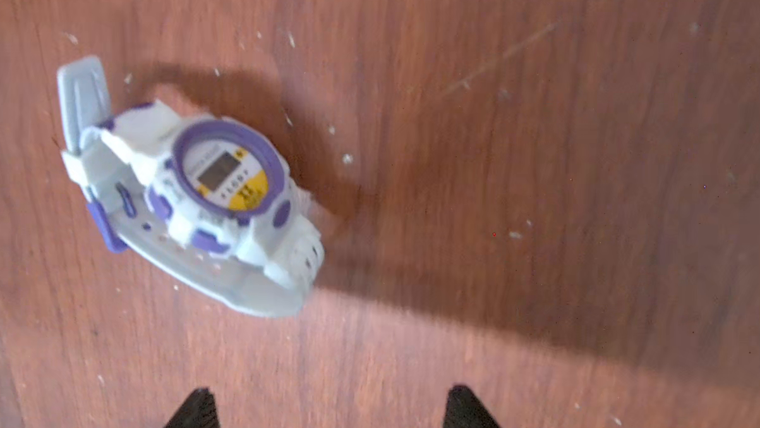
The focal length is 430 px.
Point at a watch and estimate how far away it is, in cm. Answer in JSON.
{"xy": [192, 193], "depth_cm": 8.7}
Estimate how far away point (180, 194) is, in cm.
8.6
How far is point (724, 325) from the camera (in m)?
0.100
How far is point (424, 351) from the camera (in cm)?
12.0
